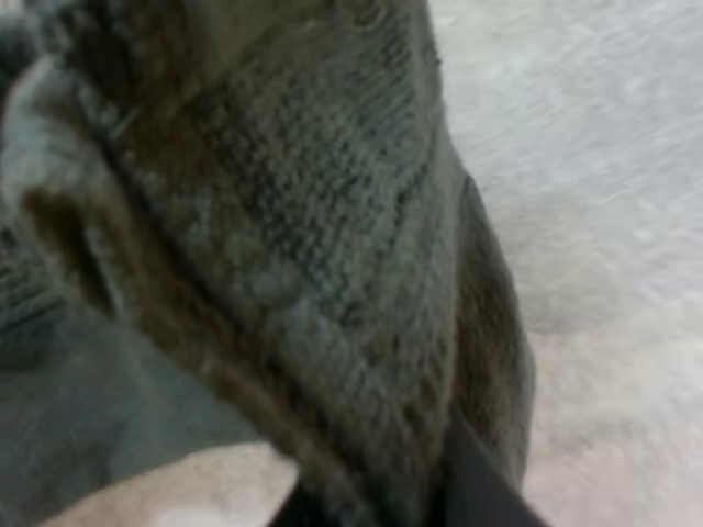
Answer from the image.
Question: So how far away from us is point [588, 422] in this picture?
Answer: approx. 273 mm

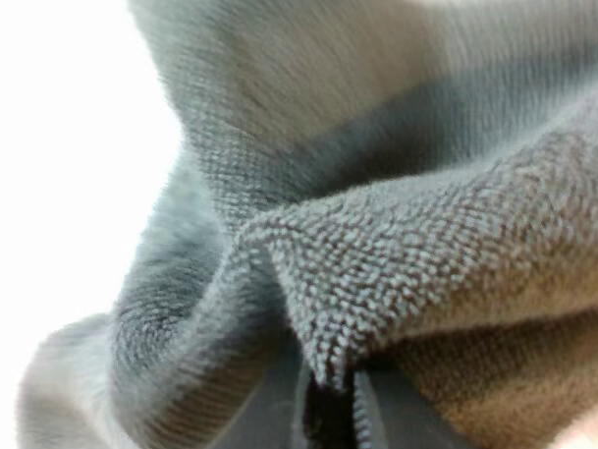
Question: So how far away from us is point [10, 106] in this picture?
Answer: approx. 253 mm

